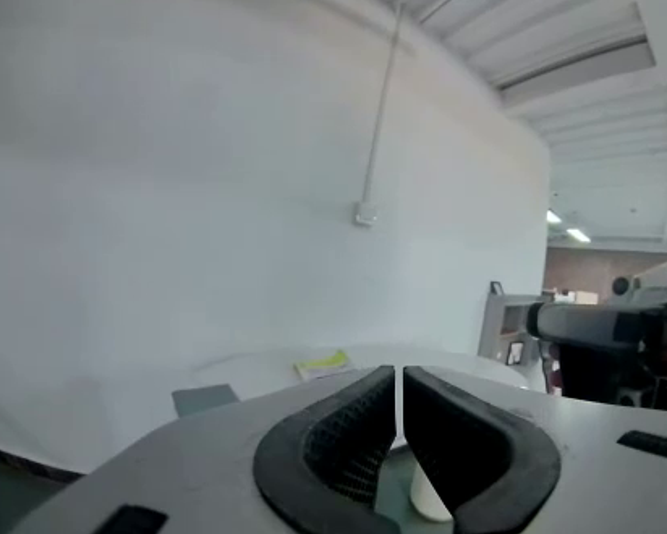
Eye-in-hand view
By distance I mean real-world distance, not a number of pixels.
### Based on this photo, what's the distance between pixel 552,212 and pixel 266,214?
Looks like 351.3 centimetres.

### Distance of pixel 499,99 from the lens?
Roughly 125.0 centimetres from the viewpoint.

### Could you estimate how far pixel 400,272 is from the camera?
Approximately 110.9 centimetres.

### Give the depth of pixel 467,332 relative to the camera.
I'd say 134.4 centimetres.

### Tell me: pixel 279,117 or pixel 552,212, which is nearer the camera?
It's pixel 279,117.

